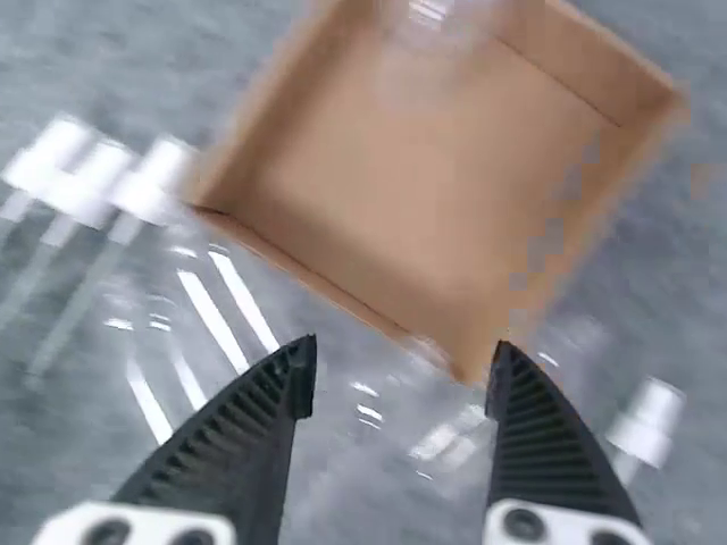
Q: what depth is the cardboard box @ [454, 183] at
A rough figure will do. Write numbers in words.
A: twenty-seven centimetres
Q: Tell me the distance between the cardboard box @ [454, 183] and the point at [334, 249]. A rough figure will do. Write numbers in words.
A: seven centimetres
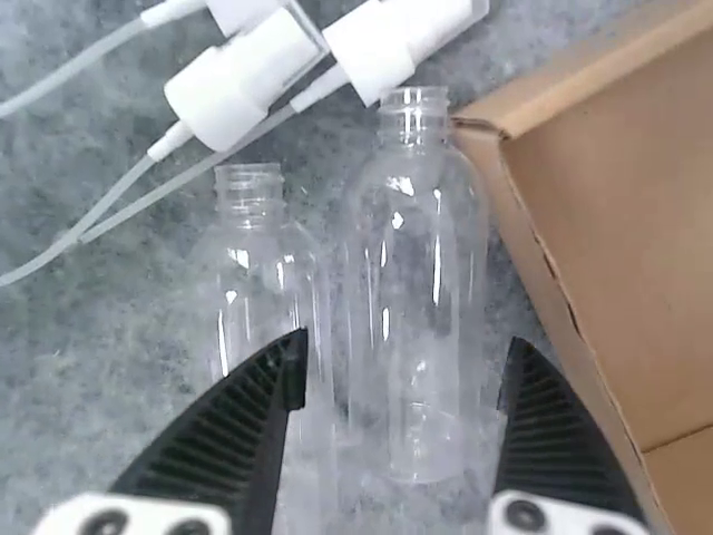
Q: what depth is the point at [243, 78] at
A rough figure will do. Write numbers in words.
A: sixteen centimetres
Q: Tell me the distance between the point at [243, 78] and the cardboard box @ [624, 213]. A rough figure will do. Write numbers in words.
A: fifteen centimetres
